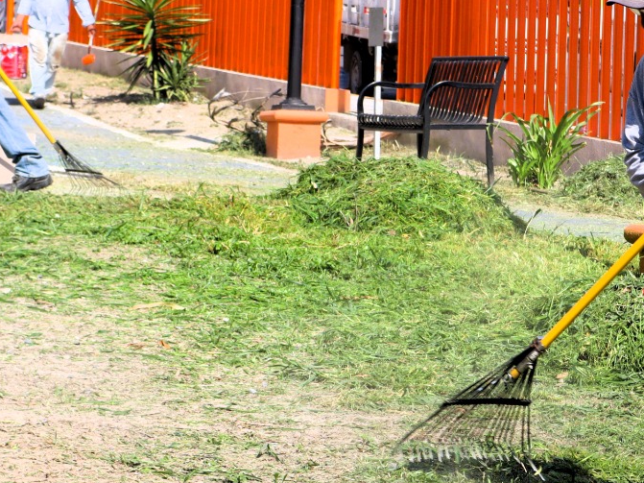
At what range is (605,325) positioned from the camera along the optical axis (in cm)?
694

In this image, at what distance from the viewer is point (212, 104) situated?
59.0 feet

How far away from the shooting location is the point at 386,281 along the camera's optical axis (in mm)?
8260

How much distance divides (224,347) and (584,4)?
24.3 ft

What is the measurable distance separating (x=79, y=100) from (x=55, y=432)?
45.3 ft

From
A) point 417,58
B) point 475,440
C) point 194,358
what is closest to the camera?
point 475,440

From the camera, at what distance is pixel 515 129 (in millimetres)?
14166

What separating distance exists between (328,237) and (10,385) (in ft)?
11.0

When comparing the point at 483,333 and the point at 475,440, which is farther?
the point at 483,333

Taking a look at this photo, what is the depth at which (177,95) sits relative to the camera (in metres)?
18.9

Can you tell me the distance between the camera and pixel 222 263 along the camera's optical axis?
8.46m

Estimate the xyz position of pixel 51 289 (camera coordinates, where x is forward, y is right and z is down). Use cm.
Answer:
(783, -125, 22)

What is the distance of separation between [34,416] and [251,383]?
96 centimetres

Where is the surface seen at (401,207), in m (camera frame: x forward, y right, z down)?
(9.54, 0.46, -0.19)

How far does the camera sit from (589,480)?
5.19 metres

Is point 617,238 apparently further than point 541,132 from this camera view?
No

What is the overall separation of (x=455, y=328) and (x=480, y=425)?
6.92ft

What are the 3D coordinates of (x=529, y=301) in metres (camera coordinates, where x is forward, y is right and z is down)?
(7.85, 0.98, 0.29)

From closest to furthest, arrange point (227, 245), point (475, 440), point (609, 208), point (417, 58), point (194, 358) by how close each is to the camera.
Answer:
point (475, 440)
point (194, 358)
point (227, 245)
point (609, 208)
point (417, 58)

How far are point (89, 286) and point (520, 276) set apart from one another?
2151 mm

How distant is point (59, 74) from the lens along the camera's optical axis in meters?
21.7

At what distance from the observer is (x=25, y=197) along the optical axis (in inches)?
391

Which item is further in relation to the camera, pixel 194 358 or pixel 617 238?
pixel 617 238
